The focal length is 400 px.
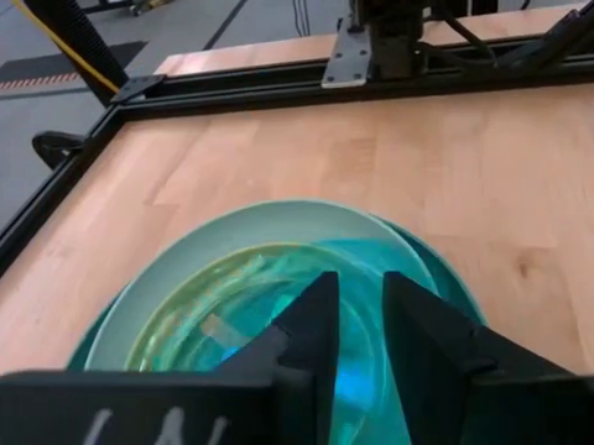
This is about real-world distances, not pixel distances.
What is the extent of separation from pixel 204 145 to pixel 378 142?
0.204 metres

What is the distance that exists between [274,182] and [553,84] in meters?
0.304

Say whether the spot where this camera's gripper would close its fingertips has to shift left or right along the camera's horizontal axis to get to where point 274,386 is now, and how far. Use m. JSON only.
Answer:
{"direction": "left", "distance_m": 0.019}

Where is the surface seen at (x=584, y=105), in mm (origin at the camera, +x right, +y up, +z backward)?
(277, 113, -365)

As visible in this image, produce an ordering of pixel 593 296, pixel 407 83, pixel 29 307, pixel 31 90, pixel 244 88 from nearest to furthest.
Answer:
1. pixel 593 296
2. pixel 29 307
3. pixel 407 83
4. pixel 244 88
5. pixel 31 90

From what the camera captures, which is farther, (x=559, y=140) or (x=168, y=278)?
(x=559, y=140)

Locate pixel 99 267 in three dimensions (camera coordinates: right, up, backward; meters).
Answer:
(-0.183, -0.042, -0.383)

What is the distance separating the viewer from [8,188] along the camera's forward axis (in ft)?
7.801

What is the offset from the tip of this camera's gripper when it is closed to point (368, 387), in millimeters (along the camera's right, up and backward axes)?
(18, -62, -88)

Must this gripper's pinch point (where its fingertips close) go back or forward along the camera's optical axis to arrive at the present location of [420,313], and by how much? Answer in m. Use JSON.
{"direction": "back", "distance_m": 0.031}

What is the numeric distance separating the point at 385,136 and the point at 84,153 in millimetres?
364

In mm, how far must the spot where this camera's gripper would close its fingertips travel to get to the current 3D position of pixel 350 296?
122

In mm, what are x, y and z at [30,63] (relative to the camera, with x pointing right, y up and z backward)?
(-2394, 1431, -3758)

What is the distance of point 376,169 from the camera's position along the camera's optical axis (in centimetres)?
37.8

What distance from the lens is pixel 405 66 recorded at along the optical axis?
1.385 feet

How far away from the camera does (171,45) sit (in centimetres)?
325.7

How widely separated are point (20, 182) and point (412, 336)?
111.71 inches

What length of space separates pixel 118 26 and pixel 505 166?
4.421 metres

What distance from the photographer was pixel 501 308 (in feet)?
0.839

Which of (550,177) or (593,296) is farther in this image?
(550,177)

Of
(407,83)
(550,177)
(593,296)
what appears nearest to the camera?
(593,296)

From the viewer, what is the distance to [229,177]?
425 mm

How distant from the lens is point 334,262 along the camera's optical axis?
24.1 cm

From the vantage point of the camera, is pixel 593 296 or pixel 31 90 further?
pixel 31 90

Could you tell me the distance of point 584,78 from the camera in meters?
0.382

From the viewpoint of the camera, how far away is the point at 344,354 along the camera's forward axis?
0.213m

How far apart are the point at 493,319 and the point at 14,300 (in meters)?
0.408
